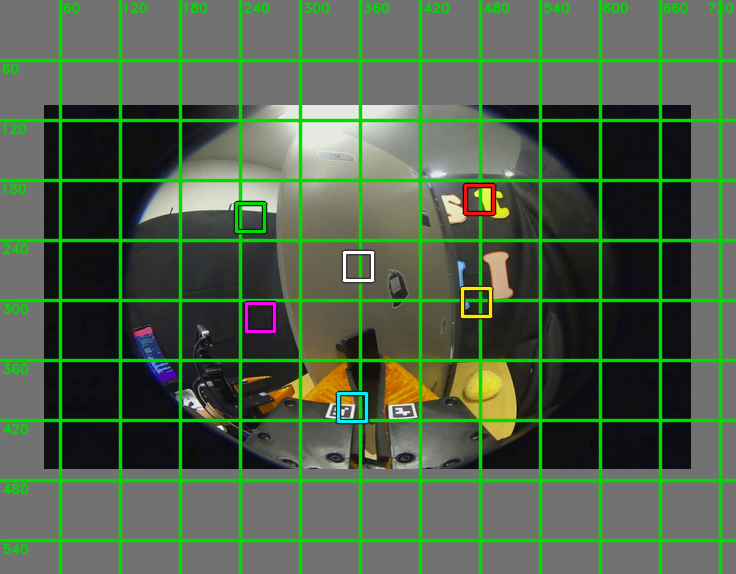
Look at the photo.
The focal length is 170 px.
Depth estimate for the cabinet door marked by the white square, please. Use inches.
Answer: Approximately 5.6 inches
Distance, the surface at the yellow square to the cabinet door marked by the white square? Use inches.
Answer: Approximately 34.2 inches
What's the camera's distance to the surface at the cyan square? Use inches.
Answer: Approximately 2.3 inches
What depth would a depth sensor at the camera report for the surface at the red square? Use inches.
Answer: Approximately 26.5 inches
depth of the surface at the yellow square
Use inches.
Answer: Approximately 29.8 inches
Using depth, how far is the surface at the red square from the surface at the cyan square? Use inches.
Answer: Approximately 44.3 inches
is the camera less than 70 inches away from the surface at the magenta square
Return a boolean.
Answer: True
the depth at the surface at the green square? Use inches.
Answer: Approximately 28.1 inches
